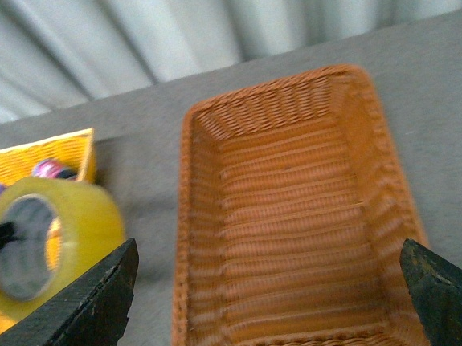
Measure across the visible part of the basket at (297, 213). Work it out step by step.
Actual span ≈ 24.5 cm
Edge pixels: (179, 215), (416, 214)
Apparent span = √((416 - 179)² + (215 - 214)²) = 237 px
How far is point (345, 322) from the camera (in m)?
0.32
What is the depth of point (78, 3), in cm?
45.3
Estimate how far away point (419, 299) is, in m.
0.09
